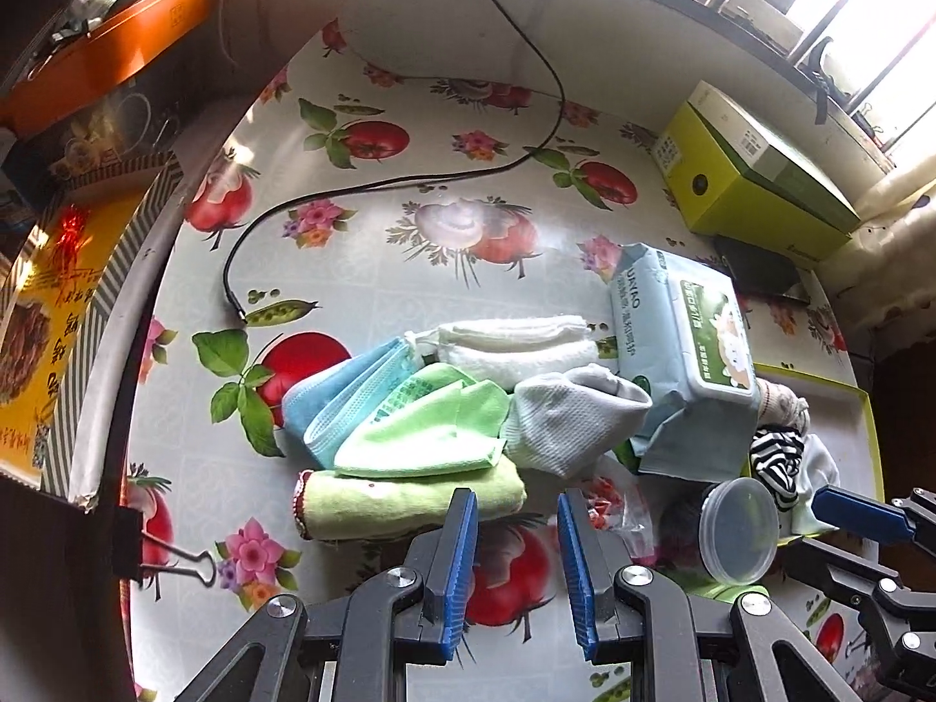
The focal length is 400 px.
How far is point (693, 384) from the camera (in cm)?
22.6
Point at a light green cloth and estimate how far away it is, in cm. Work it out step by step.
Position in the image: (442, 419)
Edges: (360, 424), (506, 414)
Span in the image = √((506 - 360)² + (424 - 414)²) = 146 px
Real span ≈ 8.5 cm
Depth = focal length × real span / span in the image = 400 × 8.5 / 146 = 23.3 cm
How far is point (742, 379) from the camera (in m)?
0.24
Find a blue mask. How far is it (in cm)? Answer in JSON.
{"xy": [324, 408], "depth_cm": 20.2}
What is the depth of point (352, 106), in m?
0.31
